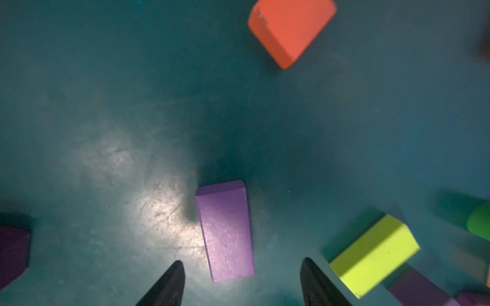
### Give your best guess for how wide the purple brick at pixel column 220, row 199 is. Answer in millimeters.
28 millimeters

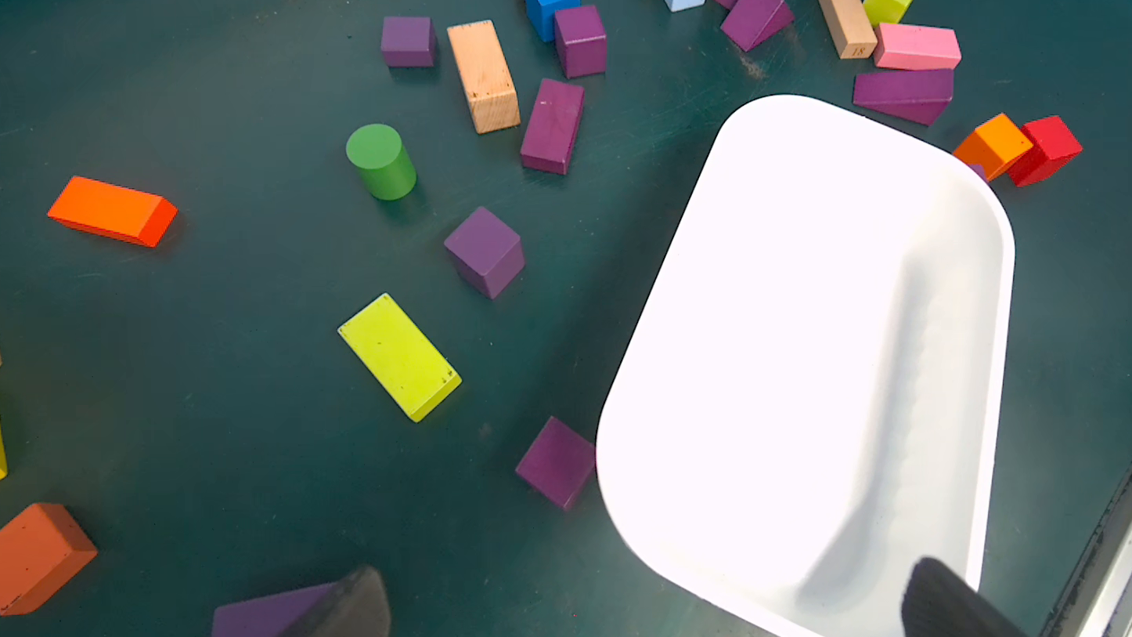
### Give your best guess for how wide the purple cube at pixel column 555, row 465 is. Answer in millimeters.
29 millimeters

